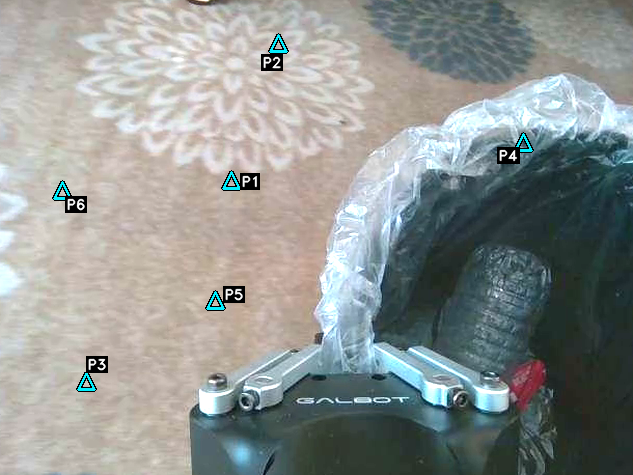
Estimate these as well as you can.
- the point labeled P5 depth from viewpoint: 18.6 inches.
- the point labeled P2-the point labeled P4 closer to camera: The point labeled P4.
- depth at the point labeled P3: 16.0 inches.
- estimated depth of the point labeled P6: 19.8 inches.
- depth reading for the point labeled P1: 21.9 inches.
